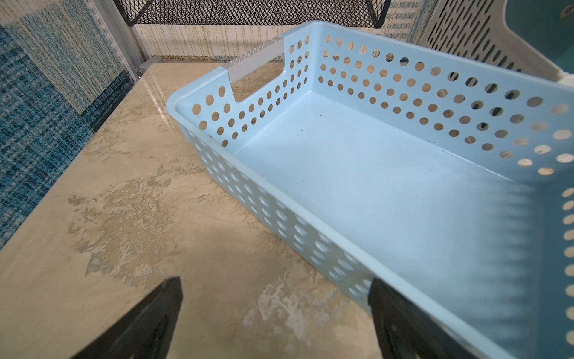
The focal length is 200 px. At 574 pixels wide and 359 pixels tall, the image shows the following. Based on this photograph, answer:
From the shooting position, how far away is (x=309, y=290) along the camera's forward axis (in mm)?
151

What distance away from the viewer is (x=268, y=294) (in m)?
0.150

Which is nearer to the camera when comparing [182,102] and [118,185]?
[182,102]

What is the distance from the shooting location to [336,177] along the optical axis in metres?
0.205

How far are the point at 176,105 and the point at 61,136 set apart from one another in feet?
0.878

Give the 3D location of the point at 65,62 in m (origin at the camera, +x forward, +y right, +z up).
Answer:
(0.285, -0.304, 0.149)

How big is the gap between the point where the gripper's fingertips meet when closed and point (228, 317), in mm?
74

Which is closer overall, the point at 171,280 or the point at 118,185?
the point at 171,280

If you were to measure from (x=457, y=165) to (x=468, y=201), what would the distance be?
0.136ft

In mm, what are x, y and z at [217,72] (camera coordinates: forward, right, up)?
(173, -52, 83)

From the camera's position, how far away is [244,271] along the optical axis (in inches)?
6.28

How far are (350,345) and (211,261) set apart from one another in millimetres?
114

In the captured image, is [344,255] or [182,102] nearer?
[344,255]

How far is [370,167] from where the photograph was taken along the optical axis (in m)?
0.211

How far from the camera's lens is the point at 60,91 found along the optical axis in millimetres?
280

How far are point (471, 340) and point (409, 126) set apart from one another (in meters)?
0.218

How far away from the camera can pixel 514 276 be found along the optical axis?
0.150 meters

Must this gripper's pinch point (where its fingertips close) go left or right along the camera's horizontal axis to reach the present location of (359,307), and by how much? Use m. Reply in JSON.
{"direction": "right", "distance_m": 0.058}

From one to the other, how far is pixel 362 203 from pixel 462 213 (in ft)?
0.290

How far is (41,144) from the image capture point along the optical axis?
10.23 inches

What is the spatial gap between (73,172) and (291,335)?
0.896ft

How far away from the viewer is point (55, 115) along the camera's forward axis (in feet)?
0.903

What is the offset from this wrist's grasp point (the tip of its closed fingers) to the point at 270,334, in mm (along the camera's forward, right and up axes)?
(41, -5, -51)

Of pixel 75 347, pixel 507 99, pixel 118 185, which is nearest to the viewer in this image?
pixel 75 347

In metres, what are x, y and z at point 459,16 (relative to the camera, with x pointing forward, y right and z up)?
(0.265, 0.239, 0.196)

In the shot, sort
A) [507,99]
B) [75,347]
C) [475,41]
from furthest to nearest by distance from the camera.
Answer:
[475,41]
[507,99]
[75,347]

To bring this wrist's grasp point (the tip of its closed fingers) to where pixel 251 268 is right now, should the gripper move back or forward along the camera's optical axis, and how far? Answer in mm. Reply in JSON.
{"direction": "forward", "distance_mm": 66}
